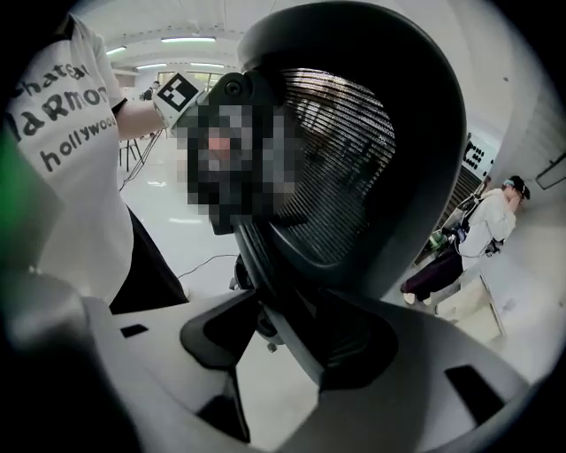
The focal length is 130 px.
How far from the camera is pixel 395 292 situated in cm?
103.5

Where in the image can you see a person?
(481,234)
